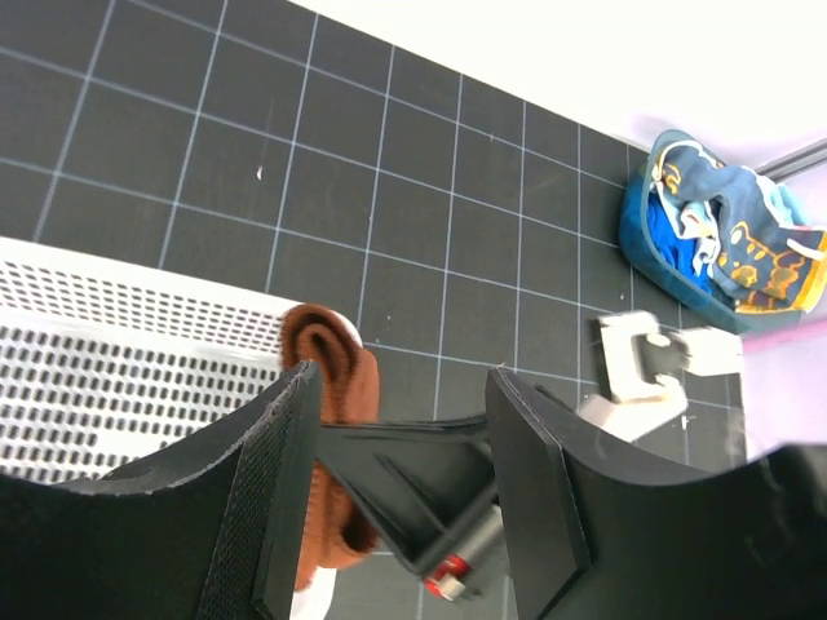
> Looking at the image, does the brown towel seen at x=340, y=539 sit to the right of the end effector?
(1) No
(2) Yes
1
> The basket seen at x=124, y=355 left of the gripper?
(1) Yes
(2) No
1
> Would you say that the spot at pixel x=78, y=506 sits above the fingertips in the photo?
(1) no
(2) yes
1
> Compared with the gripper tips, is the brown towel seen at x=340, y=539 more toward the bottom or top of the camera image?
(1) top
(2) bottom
2
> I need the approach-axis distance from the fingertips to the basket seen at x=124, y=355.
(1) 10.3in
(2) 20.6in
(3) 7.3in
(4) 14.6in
3
